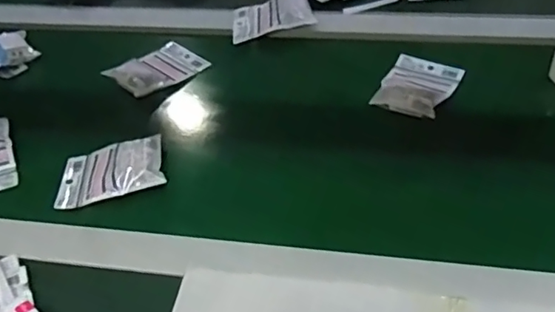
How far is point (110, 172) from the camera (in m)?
0.673
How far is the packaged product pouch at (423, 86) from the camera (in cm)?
74.9
